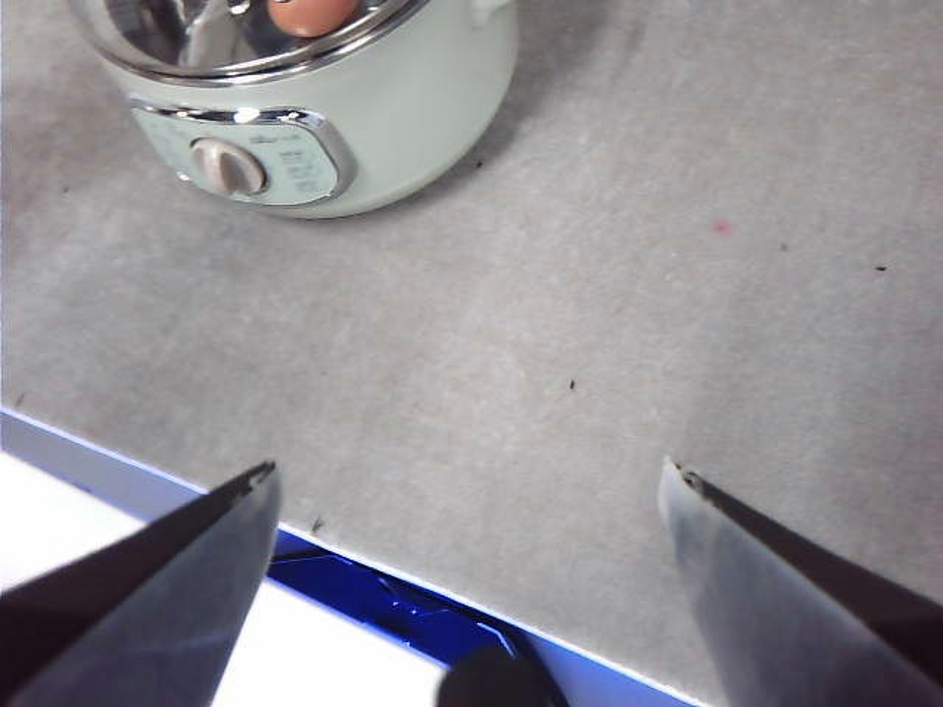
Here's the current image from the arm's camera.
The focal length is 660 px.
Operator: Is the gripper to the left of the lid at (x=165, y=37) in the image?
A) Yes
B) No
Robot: B)
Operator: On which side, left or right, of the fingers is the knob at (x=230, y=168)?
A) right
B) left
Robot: B)
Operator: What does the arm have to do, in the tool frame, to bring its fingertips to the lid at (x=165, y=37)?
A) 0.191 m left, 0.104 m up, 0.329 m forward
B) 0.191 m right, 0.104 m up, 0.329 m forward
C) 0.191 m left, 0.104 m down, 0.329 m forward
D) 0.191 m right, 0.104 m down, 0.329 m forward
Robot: A)
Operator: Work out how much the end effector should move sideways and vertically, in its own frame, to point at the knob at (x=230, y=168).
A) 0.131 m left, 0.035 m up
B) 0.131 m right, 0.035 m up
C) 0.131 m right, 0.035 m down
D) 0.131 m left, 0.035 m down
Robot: A)
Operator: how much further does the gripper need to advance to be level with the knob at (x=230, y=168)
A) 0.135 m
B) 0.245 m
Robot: B)
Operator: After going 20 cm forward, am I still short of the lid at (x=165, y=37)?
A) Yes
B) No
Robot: A)
